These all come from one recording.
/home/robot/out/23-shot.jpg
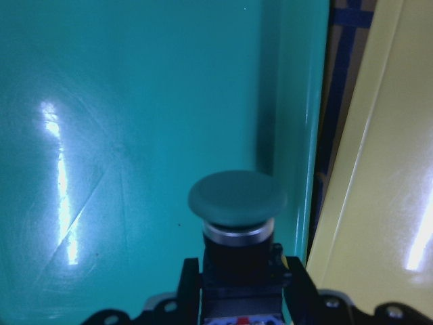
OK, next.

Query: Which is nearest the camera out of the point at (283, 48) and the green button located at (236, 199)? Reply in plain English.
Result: The nearer one is the green button located at (236, 199).
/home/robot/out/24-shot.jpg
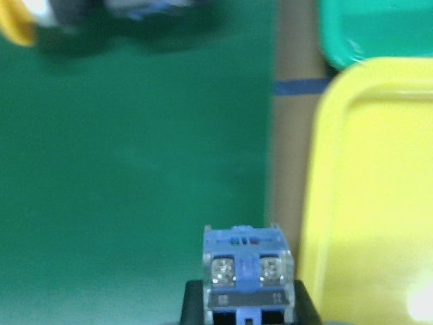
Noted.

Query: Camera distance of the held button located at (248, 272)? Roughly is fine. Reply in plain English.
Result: Approximately 13 cm.
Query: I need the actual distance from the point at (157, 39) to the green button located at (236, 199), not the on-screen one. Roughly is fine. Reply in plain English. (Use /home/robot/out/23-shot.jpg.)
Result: 12 cm or so.
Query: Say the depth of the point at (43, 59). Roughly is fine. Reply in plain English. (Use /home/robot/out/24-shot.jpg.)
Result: 16 cm or so.
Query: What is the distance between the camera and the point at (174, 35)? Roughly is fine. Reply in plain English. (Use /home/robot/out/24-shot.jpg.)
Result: Roughly 17 cm from the viewpoint.
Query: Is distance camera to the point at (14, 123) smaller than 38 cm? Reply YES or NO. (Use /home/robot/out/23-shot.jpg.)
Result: YES
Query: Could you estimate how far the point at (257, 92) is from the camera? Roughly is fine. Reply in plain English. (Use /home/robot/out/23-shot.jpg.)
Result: Approximately 21 cm.
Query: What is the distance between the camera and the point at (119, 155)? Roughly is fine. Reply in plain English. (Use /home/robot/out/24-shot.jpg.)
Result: I'd say 18 cm.
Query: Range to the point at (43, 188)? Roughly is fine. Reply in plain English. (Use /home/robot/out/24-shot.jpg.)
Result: Roughly 18 cm.
